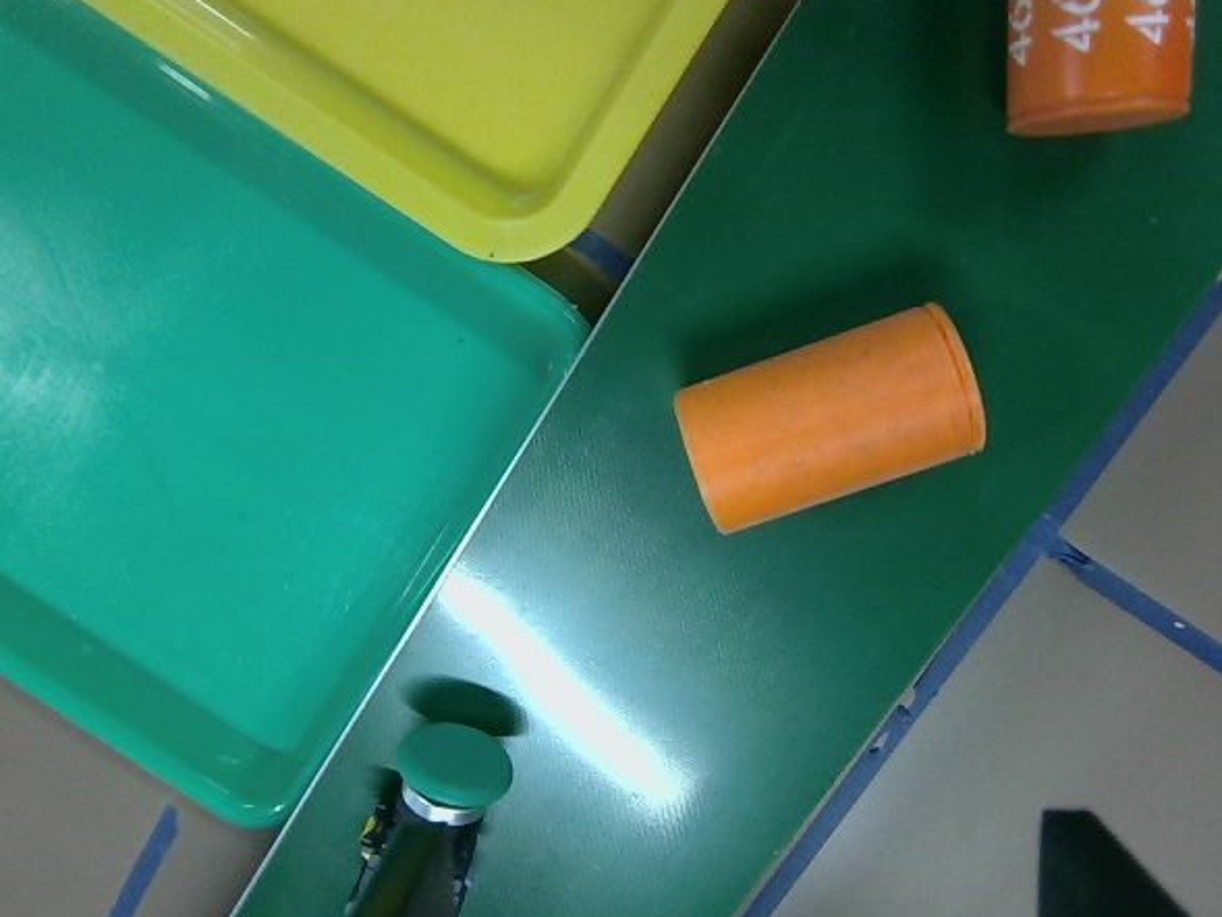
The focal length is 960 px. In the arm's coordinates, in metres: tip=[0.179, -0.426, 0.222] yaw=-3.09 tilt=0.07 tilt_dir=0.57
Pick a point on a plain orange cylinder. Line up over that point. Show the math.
Plain orange cylinder: at (841, 415)
Where the gripper would land: (735, 594)
Error right in the image: about 0.029 m
Error up in the image: about 0.062 m
Image right, in the arm's axes = (cos(yaw), sin(yaw)) = (cos(-3.09), sin(-3.09)) = (-0.999, -0.052)
Image up, in the arm's axes = (-sin(yaw), cos(yaw)) = (0.052, -0.999)
Move = error right * image right + error up * image up = 0.029 * (-0.999, -0.052) + 0.062 * (0.052, -0.999) = (-0.026, -0.063) m
Goal = tip + move = (0.179, -0.426) + (-0.026, -0.063) = (0.153, -0.489) m
Distance to move = sqrt((-0.026)^2 + (-0.063)^2) = 0.068 m
Lined up before moving (within 0.02 m)? 0.068 >= 0.02, so no
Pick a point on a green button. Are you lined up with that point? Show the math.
Green button: at (453, 764)
Where the gripper would land: (735, 594)
Error right in the image: about -0.094 m
Error up in the image: about -0.055 m
Image right, in the arm's axes = (cos(yaw), sin(yaw)) = (cos(-3.09), sin(-3.09)) = (-0.999, -0.052)
Image up, in the arm's axes = (-sin(yaw), cos(yaw)) = (0.052, -0.999)
Move = error right * image right + error up * image up = -0.094 * (-0.999, -0.052) + (-0.055) * (0.052, -0.999) = (0.091, 0.060) m
Goal = tip + move = (0.179, -0.426) + (0.091, 0.060) = (0.270, -0.366) m
Distance to move = sqrt(0.091^2 + 0.060^2) = 0.109 m
Lined up (within 0.02 m)? 0.109 >= 0.02, so no
